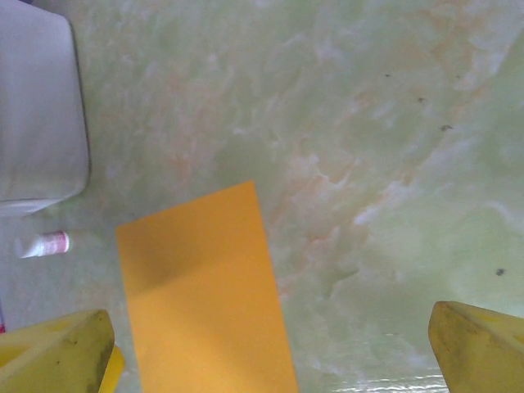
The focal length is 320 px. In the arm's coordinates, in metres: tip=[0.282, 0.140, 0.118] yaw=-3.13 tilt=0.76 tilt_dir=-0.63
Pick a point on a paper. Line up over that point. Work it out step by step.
Paper: pixel (205, 306)
Spot straight below the gripper: (385, 258)
Offset right in the image ≈ -0.147 m
Offset up in the image ≈ -0.054 m
Image right, in the arm's axes = (cos(yaw), sin(yaw)) = (cos(-3.13), sin(-3.13)) = (-1.000, -0.012)
Image up, in the arm's axes = (-sin(yaw), cos(yaw)) = (0.012, -1.000)
Move = offset right × image right + offset up × image up = -0.147 × (-1.000, -0.012) + (-0.054) × (0.012, -1.000) = (0.146, 0.056) m
New position = tip + move = (0.282, 0.140) + (0.146, 0.056) = (0.428, 0.196) m
Length of the move = √(0.146² + 0.056²) = 0.156 m
Lined up before the move (within 0.02 m)? 0.156 ≥ 0.02, so no
